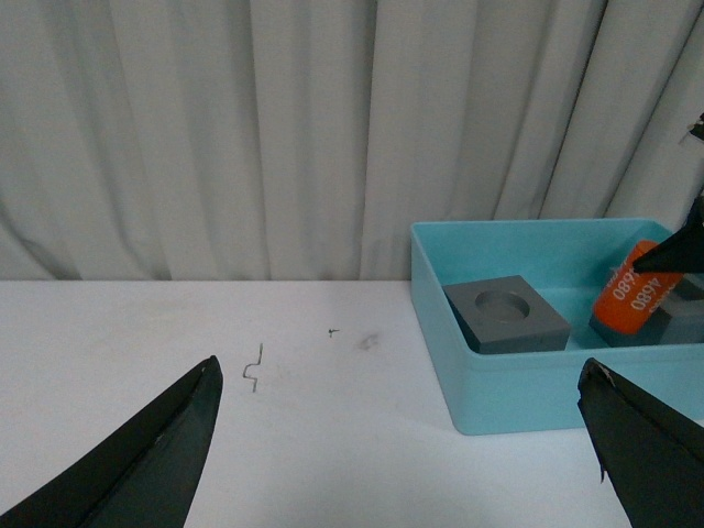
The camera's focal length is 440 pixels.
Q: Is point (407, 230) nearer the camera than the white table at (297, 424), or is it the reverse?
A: the white table at (297, 424)
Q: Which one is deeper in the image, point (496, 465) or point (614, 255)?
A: point (614, 255)
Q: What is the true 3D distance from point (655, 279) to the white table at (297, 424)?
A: 35.2 cm
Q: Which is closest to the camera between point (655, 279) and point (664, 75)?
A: point (655, 279)
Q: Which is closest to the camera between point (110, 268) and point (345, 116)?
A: point (345, 116)
